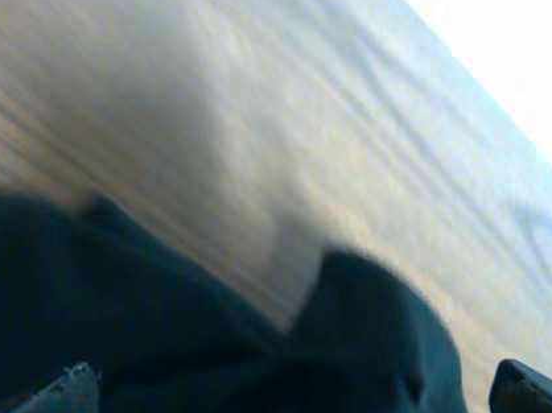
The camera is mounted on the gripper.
> How far forward, along the gripper's axis, is the black fabric located at (x=13, y=289) from the tips of the jaws? No need to be exact.
5cm or so.
> Find the left/right offset of the black fabric located at (x=13, y=289) relative to the tips of the gripper. No need to be exact.
It's 9cm left.
